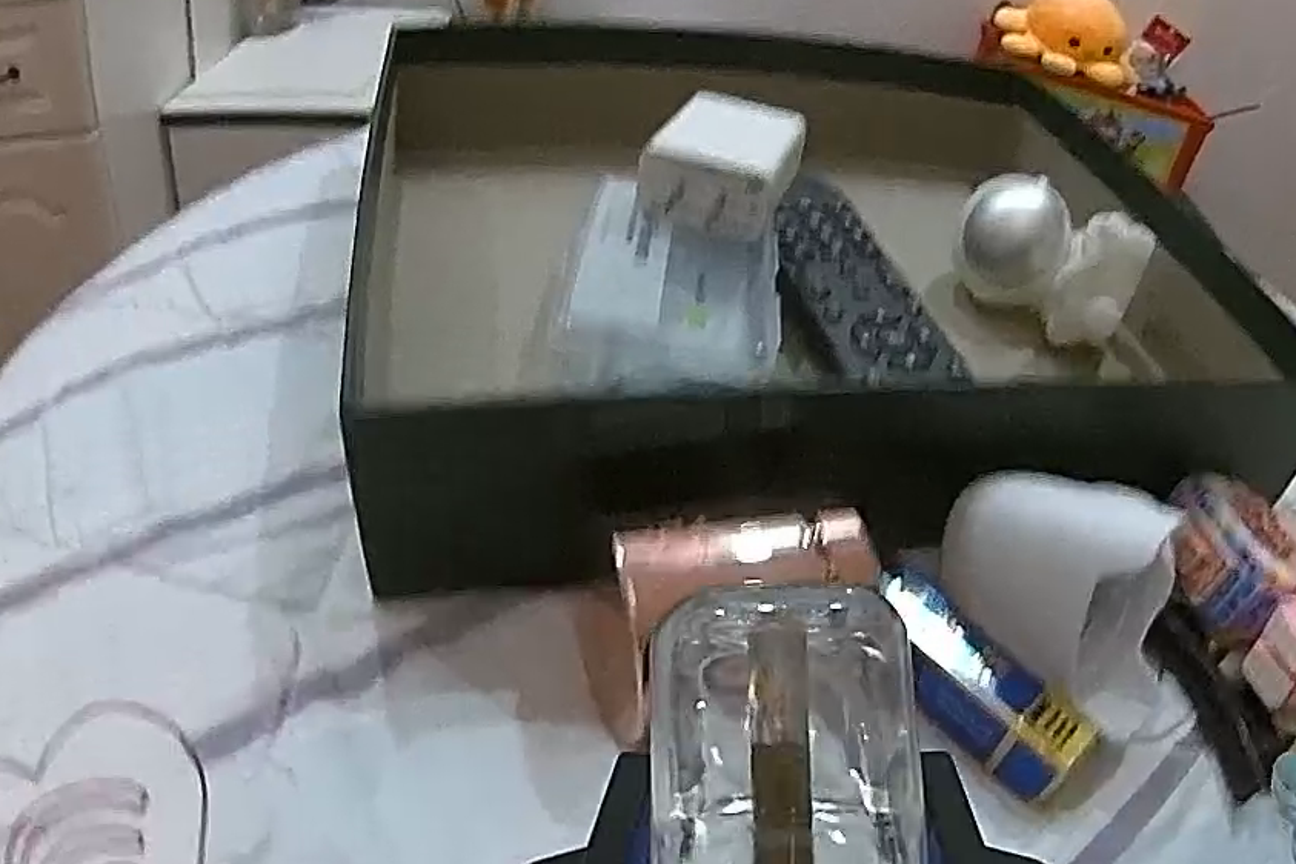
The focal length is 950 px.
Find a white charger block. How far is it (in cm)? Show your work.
Location: (715, 174)
Opposite edges: (646, 148), (790, 184)
Size in the image = sqrt((790 - 646)^2 + (184 - 148)^2) = 148 px
Physical size: about 4.2 cm
Distance from the camera = focal length * physical size / size in the image = 950 * 4.2 / 148 = 27.0 cm
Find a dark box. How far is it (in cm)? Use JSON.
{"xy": [485, 478], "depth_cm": 18.2}
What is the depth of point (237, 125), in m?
0.95
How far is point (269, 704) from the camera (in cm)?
17.5
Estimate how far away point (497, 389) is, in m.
0.25
